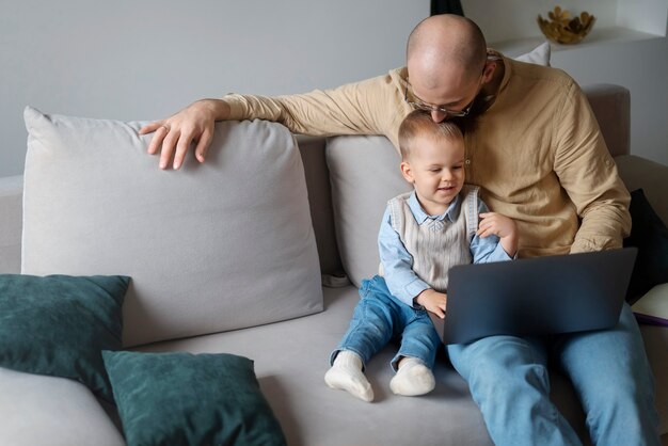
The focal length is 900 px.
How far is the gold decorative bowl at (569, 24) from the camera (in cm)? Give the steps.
Opposite edges: (536, 18), (591, 29)
Physical size ≈ 24.7 cm
Size in pixels = sqrt((591 - 536)^2 + (29 - 18)^2) = 56 px
Depth = focal length * physical size / size in pixels = 900 * 24.7 / 56 = 397.0 cm
